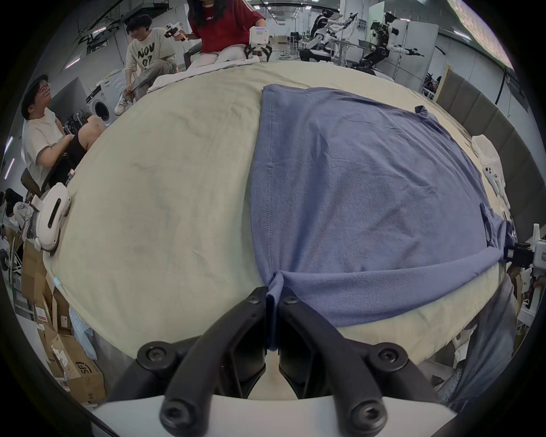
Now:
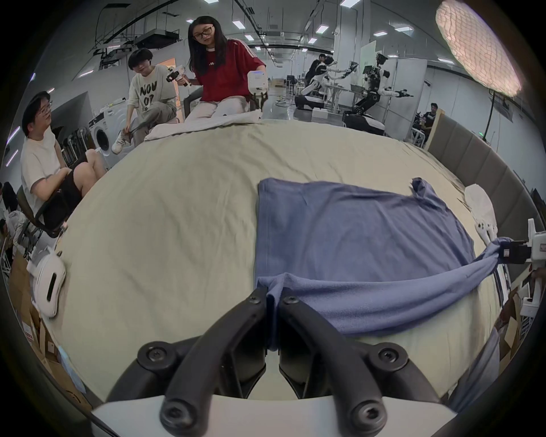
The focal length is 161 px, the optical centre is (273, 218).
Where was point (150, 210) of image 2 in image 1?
[159, 120]
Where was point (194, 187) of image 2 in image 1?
[202, 98]
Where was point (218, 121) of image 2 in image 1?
[221, 65]
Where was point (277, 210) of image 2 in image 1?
[280, 99]
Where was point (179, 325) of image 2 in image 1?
[175, 180]
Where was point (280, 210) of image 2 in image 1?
[283, 99]
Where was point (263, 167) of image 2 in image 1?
[266, 81]
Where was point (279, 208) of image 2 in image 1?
[281, 98]
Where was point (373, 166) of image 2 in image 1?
[376, 91]
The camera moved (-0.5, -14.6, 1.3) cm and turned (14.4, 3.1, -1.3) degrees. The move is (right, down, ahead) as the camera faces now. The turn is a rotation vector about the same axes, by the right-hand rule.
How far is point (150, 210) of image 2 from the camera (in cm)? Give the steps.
In image 1: (159, 120)
Lens distortion: too large to triangulate
Depth by eye ~ 29.5 cm
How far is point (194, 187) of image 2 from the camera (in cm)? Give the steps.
In image 1: (202, 98)
Lens distortion: too large to triangulate
Depth by eye ~ 34.8 cm
